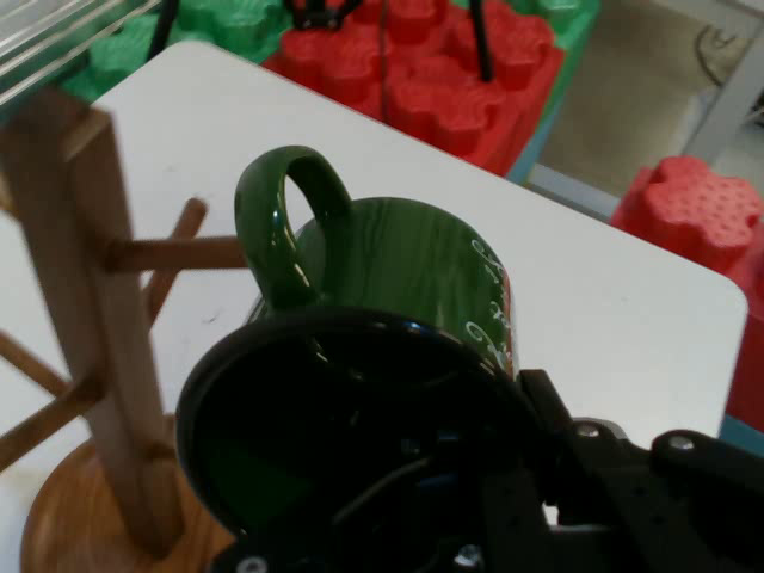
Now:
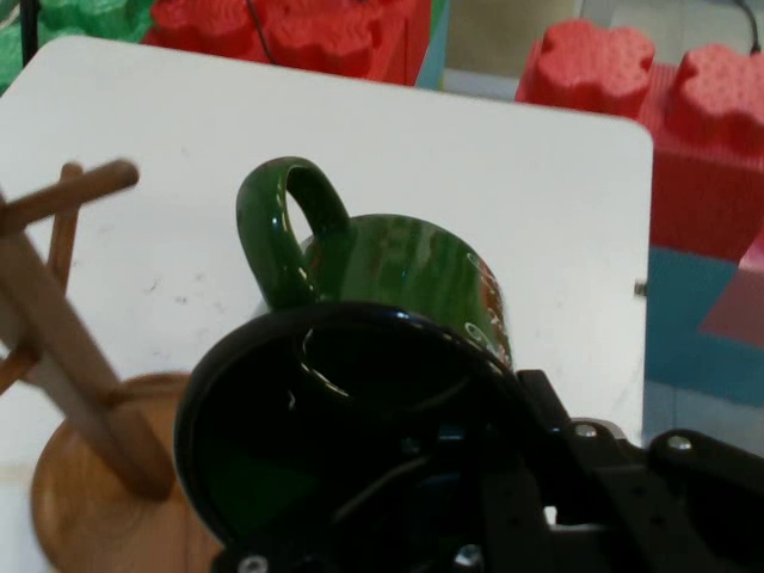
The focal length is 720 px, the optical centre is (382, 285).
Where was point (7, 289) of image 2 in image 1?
[100, 327]
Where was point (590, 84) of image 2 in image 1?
[693, 226]
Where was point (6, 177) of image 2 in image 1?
hidden
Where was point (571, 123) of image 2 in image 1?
[672, 265]
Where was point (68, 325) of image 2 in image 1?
[143, 370]
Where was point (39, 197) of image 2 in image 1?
[175, 248]
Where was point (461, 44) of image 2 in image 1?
[554, 143]
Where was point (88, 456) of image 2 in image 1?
[99, 484]
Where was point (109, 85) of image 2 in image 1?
[221, 101]
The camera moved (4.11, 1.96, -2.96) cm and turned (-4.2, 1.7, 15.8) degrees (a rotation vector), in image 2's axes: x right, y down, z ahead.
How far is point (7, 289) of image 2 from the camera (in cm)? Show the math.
Same point in image 1: (100, 327)
Lens distortion: small
Corrected for the turn = (100, 327) rotated by (4.2, -1.7, -15.8) degrees = (92, 354)
Disparity in x = 92 - 7 = 85 px
Pixels from centre = 92 - 382 = -290 px
Depth = (focal length * move right - pixels from centre * move ahead) / disparity = (720 * 4.11 - (-290) * (-2.96)) / 85 = (2959.2 - 858.4) / 85 = 2100.8 / 85 = 24.7 cm
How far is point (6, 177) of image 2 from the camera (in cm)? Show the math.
Same point in image 1: hidden, so can't triangulate
Depth: about 63.2 cm
